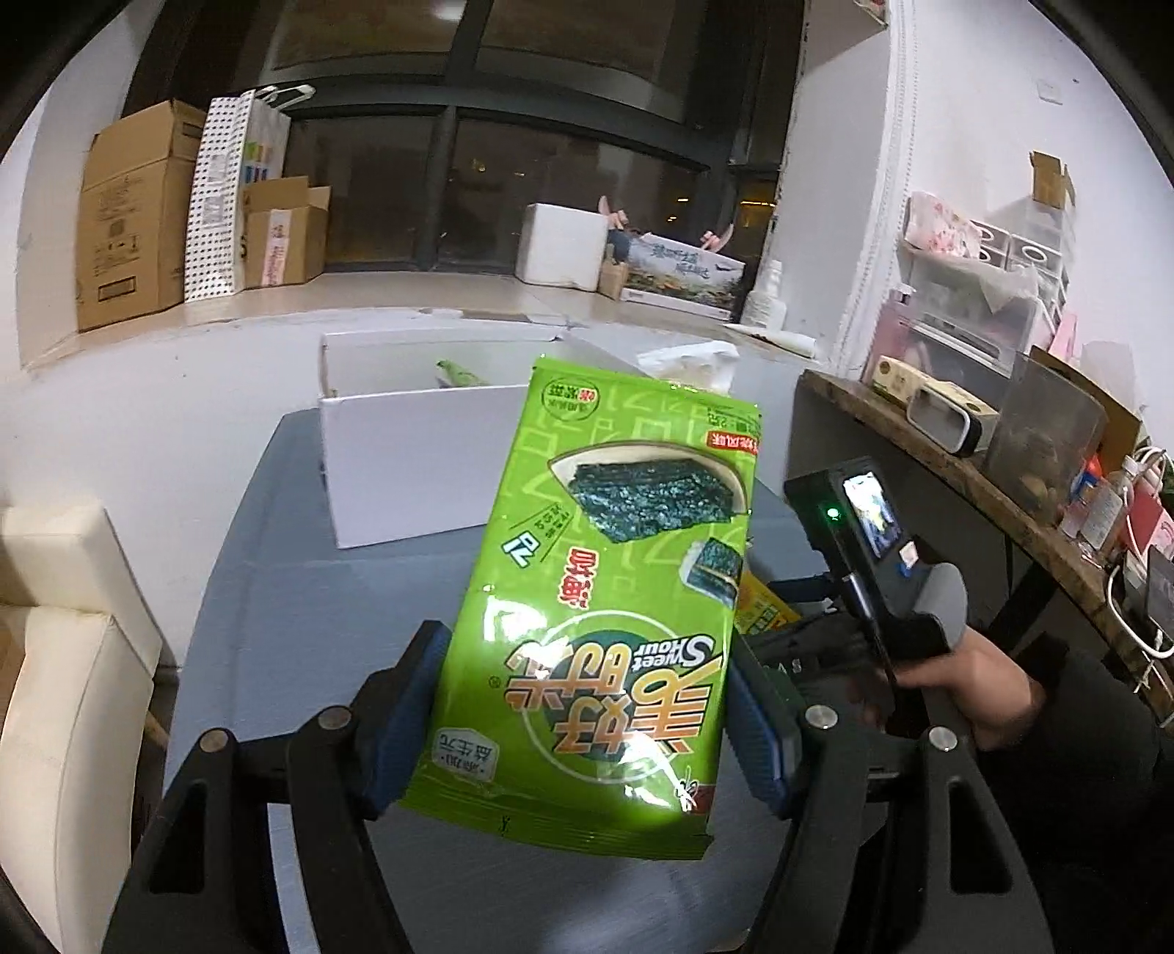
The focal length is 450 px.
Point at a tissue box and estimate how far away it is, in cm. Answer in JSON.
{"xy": [560, 249], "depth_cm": 83.6}
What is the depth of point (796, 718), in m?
0.074
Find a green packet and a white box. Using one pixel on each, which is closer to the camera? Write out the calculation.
Green packet: at (577, 726), depth ≈ 9.5 cm
White box: at (413, 452), depth ≈ 29.8 cm
Compare the depths: 9.5 < 29.8
Closer to the camera: green packet
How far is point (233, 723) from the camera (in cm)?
17.2
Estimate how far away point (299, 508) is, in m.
0.336
